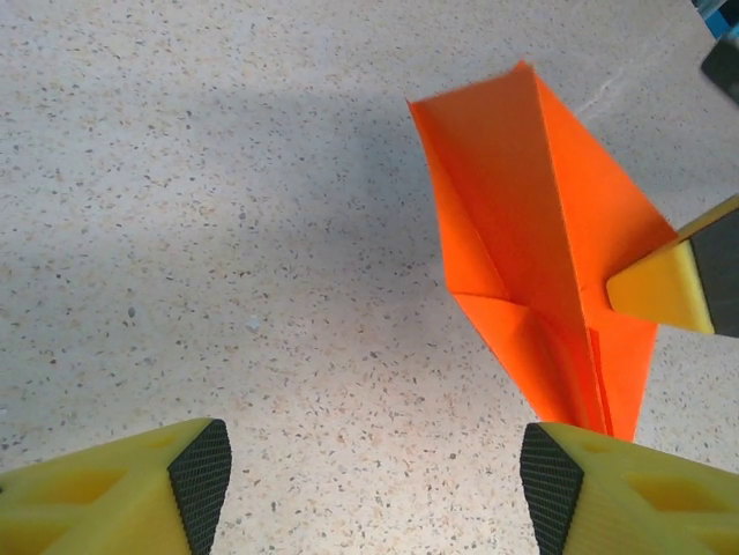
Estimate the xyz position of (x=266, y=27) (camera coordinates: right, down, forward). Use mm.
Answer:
(-82, -197, 353)

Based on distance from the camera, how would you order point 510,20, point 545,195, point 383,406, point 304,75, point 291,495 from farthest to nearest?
point 510,20 → point 304,75 → point 383,406 → point 291,495 → point 545,195

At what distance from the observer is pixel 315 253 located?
287mm

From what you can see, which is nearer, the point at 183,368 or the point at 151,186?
the point at 183,368

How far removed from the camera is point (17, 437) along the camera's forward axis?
7.99 inches

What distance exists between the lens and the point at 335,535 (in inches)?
8.91

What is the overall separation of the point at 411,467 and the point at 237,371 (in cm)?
11.1

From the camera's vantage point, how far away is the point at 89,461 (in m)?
0.070

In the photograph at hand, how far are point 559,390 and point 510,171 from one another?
0.298 ft

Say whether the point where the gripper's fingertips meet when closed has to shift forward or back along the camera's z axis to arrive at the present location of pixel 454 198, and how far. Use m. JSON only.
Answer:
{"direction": "forward", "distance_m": 0.101}

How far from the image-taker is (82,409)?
215 mm

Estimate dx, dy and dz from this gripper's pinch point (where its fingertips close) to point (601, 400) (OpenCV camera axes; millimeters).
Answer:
(90, 14, 83)

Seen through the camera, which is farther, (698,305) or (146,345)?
(146,345)

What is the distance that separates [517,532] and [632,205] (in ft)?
0.624

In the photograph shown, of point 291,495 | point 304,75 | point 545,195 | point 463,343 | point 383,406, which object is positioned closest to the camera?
point 545,195

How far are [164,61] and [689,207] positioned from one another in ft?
1.562

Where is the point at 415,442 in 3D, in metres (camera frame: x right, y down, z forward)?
(0.026, 0.095, 0.258)

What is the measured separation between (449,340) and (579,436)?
0.697ft

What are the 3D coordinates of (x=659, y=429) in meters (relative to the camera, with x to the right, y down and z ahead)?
(0.206, 0.108, 0.315)

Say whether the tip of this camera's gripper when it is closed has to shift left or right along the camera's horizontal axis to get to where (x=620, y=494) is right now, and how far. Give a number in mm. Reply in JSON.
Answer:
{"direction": "right", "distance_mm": 34}

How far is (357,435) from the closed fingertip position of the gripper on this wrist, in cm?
16.6

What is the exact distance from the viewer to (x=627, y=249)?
194 millimetres

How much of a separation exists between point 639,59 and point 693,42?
0.134 m

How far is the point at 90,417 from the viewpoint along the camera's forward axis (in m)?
0.214

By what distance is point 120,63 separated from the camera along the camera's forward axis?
0.979 feet

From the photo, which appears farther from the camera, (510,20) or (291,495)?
(510,20)

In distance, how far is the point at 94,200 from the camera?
25.6cm
